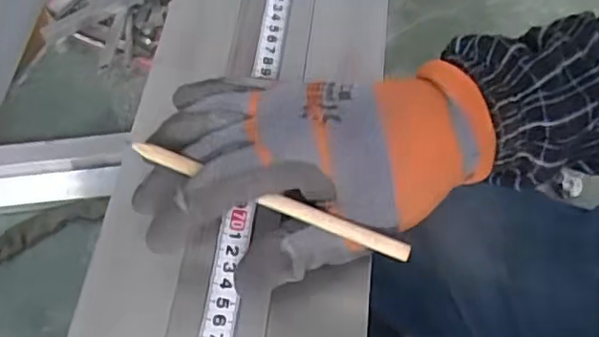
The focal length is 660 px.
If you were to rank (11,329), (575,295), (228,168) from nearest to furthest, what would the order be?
(228,168), (575,295), (11,329)

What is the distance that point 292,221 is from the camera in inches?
12.72

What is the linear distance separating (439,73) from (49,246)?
35.95 inches

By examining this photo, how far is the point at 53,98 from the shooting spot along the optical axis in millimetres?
1212

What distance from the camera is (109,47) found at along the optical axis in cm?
129.8

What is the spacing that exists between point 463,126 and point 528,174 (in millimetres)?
48

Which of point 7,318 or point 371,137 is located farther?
point 7,318

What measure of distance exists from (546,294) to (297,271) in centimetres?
23.2

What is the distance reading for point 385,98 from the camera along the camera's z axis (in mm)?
328

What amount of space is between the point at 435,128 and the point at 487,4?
3.909 feet

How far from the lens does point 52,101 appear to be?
3.976ft

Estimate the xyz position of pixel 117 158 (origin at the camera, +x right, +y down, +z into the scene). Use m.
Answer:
(-0.319, -0.016, 1.145)

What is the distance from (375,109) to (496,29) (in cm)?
115.8

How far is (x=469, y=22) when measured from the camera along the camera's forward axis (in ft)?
4.604

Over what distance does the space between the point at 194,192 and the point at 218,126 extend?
54mm

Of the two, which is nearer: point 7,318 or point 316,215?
point 316,215

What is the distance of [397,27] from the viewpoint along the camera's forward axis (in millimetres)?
1376

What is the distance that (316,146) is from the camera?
30.9 centimetres

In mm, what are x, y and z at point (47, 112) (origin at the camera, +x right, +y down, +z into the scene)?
(-468, -104, 1218)

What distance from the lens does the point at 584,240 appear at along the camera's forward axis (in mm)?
484

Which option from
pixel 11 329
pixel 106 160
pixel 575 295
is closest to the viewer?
pixel 575 295

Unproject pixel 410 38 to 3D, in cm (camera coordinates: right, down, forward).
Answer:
(22.4, -26.2, 135.9)
